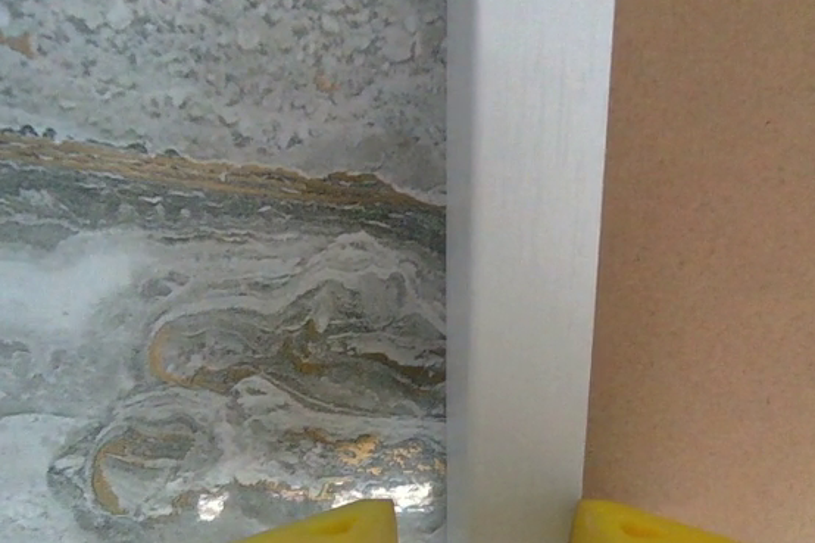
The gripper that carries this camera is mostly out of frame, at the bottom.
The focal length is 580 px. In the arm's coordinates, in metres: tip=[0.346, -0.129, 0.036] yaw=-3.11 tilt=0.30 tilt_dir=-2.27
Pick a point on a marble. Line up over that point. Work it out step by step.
Marble: pixel (224, 350)
Going straight down, the gripper lands at: (484, 527)
Error right in the image ≈ -0.041 m
Error up in the image ≈ 0.026 m
Image right, in the arm's axes = (cos(yaw), sin(yaw)) = (cos(-3.11), sin(-3.11)) = (-1.000, -0.032)
Image up, in the arm's axes = (-sin(yaw), cos(yaw)) = (0.032, -1.000)
Move = error right · image right + error up · image up = -0.041 · (-1.000, -0.032) + 0.026 · (0.032, -1.000) = (0.042, -0.025) m
Goal = tip + move = (0.346, -0.129) + (0.042, -0.025) = (0.388, -0.154) m
Length of the move = √(0.042² + (-0.025)²) = 0.049 m
Lined up before the move (within 0.02 m)? 0.049 ≥ 0.02, so no
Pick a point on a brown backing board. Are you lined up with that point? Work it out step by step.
Brown backing board: pixel (767, 412)
Going straight down, the gripper lands at: (484, 527)
Error right in the image ≈ 0.066 m
Error up in the image ≈ 0.006 m
Image right, in the arm's axes = (cos(yaw), sin(yaw)) = (cos(-3.11), sin(-3.11)) = (-1.000, -0.032)
Image up, in the arm's axes = (-sin(yaw), cos(yaw)) = (0.032, -1.000)
Move = error right · image right + error up · image up = 0.066 · (-1.000, -0.032) + 0.006 · (0.032, -1.000) = (-0.066, -0.008) m
Goal = tip + move = (0.346, -0.129) + (-0.066, -0.008) = (0.280, -0.137) m
Length of the move = √((-0.066)² + (-0.008)²) = 0.066 m
Lined up (within 0.02 m)? 0.066 ≥ 0.02, so no
